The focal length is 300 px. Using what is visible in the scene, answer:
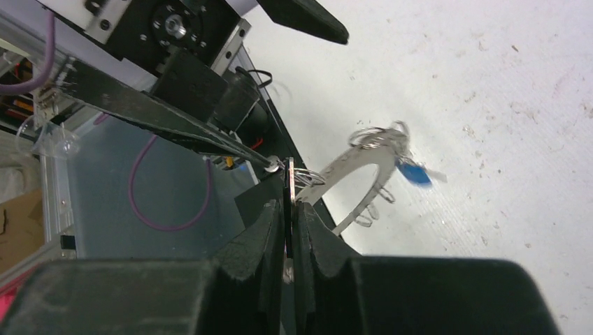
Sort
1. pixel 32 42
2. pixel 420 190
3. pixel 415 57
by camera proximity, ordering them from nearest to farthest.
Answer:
pixel 420 190, pixel 415 57, pixel 32 42

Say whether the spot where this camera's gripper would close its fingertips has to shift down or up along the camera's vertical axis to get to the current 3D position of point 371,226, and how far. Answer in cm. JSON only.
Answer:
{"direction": "down", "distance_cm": 6.5}

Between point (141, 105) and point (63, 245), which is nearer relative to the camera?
point (141, 105)

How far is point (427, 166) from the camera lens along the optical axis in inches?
16.63

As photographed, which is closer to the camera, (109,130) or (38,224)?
(109,130)

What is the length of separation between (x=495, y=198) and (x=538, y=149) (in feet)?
0.274

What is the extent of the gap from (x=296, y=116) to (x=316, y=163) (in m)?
0.097

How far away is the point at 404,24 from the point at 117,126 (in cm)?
63.3

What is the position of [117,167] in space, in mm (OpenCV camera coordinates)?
(-381, 0, 648)

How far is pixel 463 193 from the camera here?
0.396 m

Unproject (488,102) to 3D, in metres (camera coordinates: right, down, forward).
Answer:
(0.270, -0.090, 0.418)

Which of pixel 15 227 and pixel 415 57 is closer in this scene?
pixel 415 57

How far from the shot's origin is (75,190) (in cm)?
67.5

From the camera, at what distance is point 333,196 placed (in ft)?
1.504

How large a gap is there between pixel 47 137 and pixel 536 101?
0.938 m

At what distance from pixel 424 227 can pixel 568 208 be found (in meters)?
0.160

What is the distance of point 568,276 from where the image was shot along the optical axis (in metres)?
0.334

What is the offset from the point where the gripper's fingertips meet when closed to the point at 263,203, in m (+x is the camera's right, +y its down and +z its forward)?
(-0.046, 0.041, 0.344)

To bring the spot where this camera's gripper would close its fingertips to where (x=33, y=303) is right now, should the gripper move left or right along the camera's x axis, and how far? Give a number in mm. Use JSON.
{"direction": "left", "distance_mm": 24}

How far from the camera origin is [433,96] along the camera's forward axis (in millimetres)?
448

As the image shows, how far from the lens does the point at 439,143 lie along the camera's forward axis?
425 millimetres

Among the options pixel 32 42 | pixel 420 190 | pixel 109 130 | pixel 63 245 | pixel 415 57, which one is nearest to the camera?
pixel 420 190

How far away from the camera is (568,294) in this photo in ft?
1.082

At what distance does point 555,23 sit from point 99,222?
85.0 cm

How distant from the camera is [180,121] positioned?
0.179 metres

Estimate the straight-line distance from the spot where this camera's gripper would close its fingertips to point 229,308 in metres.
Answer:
0.101

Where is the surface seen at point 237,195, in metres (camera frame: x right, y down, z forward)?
(-0.097, 0.048, 0.519)
